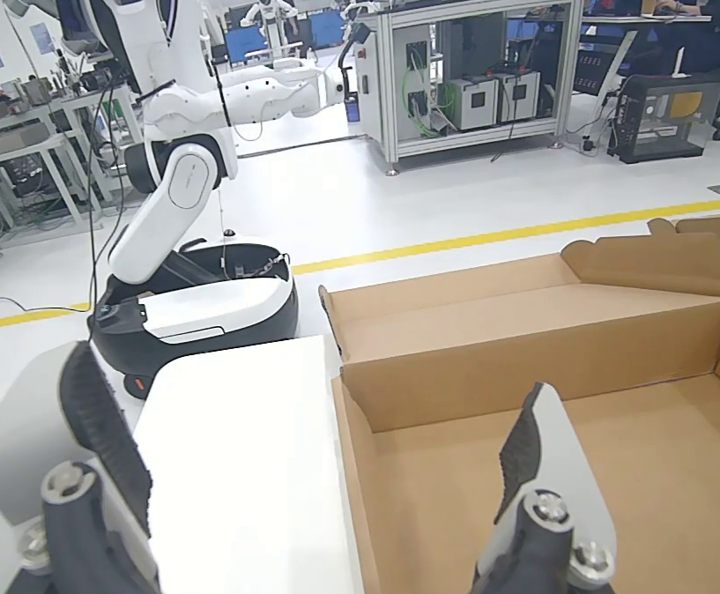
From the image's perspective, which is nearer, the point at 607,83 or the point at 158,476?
the point at 158,476

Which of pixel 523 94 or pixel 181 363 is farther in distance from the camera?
pixel 523 94

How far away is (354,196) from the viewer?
285.8 cm

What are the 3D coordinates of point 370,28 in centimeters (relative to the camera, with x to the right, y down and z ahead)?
(5.4, -157.0, 271.1)

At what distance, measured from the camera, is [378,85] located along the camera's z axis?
9.545 feet

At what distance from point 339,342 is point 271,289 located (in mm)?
1022

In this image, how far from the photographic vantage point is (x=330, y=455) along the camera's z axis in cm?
33.2

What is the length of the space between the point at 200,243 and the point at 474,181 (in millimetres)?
1796

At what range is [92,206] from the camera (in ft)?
10.455

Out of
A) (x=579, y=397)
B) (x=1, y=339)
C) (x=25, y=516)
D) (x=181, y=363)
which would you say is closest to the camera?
(x=25, y=516)

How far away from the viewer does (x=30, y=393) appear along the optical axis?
77mm

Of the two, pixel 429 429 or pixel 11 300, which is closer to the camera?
pixel 429 429

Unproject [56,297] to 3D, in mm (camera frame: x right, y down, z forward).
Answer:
(-1706, -19, 2198)

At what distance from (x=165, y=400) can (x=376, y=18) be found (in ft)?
9.219

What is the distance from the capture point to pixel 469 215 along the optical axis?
2.426 m

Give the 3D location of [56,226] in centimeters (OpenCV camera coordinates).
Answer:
(-236.1, -57.5, 311.0)

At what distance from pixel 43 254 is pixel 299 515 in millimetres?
3280

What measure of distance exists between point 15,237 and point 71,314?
1688 mm

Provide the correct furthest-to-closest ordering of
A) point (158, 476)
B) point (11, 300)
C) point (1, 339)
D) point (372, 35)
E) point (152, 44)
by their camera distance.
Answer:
point (372, 35), point (11, 300), point (1, 339), point (152, 44), point (158, 476)

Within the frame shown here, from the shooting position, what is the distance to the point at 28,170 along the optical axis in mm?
3361

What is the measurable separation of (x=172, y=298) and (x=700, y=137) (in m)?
3.400

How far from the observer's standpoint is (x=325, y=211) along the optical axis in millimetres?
2710

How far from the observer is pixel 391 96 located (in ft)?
9.523
